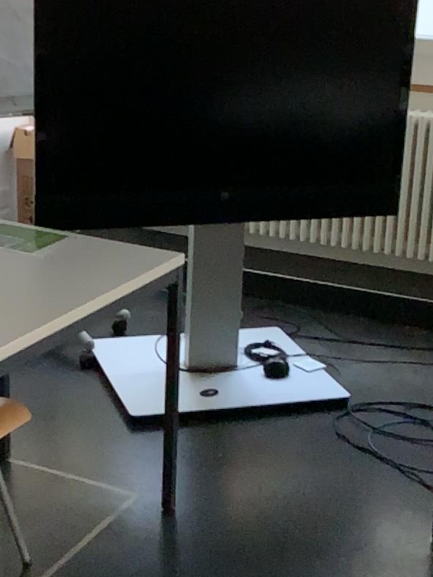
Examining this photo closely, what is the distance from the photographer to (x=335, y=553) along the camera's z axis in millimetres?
3059

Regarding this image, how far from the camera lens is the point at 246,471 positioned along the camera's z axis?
3480 mm

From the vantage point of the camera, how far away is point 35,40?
3719mm

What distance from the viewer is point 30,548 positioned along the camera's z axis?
2979 millimetres

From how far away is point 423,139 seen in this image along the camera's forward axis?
4.73 m

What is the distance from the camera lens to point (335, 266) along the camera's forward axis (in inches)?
192

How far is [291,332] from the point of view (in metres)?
4.56
